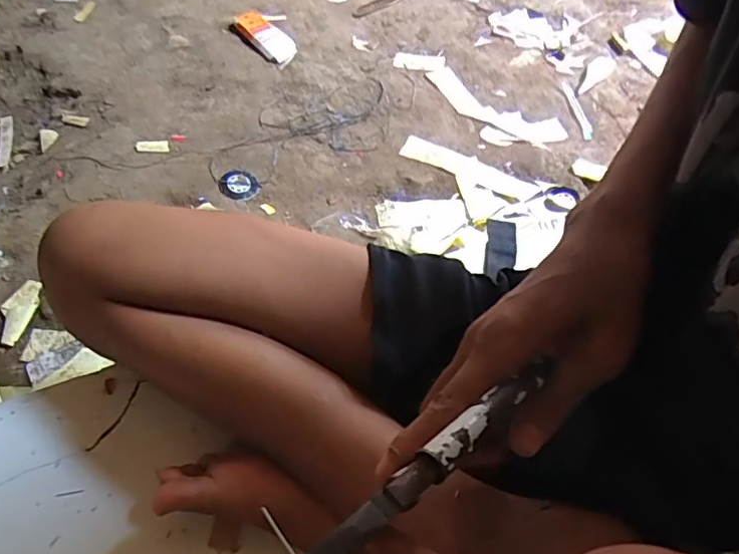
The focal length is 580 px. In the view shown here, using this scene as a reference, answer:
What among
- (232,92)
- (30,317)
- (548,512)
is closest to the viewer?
(548,512)

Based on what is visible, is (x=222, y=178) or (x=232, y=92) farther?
(x=232, y=92)

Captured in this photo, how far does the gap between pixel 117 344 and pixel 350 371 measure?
18.4 centimetres

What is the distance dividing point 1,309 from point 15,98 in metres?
0.450

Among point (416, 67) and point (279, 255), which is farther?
point (416, 67)

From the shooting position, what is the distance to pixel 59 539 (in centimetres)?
41.1

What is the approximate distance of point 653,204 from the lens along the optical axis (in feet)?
1.011

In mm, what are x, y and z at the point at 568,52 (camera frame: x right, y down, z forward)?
(318, -362, 1012)

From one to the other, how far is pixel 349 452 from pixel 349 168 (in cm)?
51.5

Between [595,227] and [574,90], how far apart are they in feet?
2.304

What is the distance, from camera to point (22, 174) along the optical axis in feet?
2.697

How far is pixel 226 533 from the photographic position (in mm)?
428

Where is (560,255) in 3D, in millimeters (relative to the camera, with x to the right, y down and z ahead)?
(99, -11, 320)

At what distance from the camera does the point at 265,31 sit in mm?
980

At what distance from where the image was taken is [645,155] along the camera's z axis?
0.332 metres

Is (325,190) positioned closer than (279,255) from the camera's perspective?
No

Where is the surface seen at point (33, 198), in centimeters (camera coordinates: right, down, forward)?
(-47.4, -11.2, 78.1)

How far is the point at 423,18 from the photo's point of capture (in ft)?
3.501

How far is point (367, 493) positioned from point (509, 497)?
0.298 feet

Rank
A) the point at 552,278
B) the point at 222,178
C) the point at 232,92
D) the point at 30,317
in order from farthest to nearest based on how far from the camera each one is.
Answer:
the point at 232,92 > the point at 222,178 > the point at 30,317 > the point at 552,278

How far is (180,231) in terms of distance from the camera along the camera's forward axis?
433 mm

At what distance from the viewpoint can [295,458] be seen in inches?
15.56

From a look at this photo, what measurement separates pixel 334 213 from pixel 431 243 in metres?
0.134
